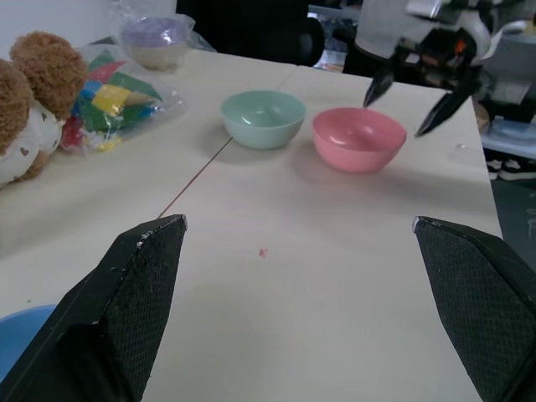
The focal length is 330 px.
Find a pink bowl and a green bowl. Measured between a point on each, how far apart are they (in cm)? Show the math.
Pink bowl: pixel (358, 140), depth ≈ 49.1 cm
Green bowl: pixel (261, 119), depth ≈ 51.4 cm
Gap in the image plane ≈ 14.8 cm
Depth gap = 51.4 - 49.1 = 2.3 cm
Distance = sqrt(gap in the image plane^2 + depth gap^2) = sqrt(14.8^2 + 2.3^2) = 15.0 cm
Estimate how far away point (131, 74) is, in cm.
49.8
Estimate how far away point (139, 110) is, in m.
0.477
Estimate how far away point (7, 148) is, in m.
0.313
